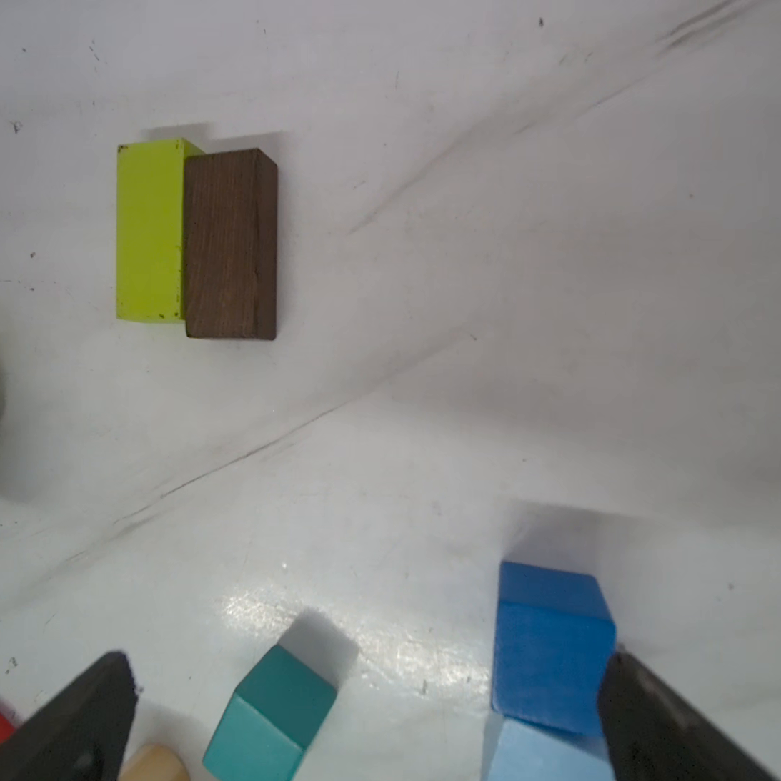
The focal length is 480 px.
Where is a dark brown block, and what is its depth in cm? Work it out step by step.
Pixel: (230, 180)
Endpoints: (184, 243), (276, 244)
Size in pixels = √((276 − 184)² + (244 − 243)²) = 92 px
Real size ≈ 3.3 cm
Depth = focal length × real size / size in pixels = 480 × 3.3 / 92 = 17.2 cm
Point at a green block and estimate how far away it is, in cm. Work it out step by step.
Pixel: (282, 698)
Endpoints: (226, 708), (306, 751)
Size in pixels = √((306 − 226)² + (751 − 708)²) = 91 px
Real size ≈ 2.9 cm
Depth = focal length × real size / size in pixels = 480 × 2.9 / 91 = 15.3 cm
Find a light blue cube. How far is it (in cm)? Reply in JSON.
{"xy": [544, 772], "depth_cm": 12.9}
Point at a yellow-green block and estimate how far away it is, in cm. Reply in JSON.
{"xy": [148, 266], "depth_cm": 17.6}
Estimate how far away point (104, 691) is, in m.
0.09
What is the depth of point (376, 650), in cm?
17.4
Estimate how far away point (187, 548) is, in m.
0.20
